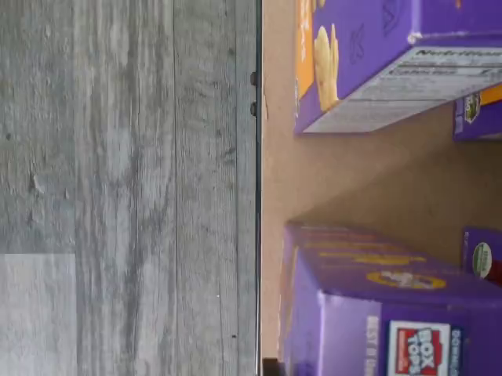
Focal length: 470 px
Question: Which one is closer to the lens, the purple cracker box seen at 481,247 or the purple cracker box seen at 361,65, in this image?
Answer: It looks like the purple cracker box seen at 361,65 is nearer.

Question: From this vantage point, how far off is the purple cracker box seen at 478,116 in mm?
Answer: 271mm, roughly.

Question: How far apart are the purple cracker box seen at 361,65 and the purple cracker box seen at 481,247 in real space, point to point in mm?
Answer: That's roughly 186mm.

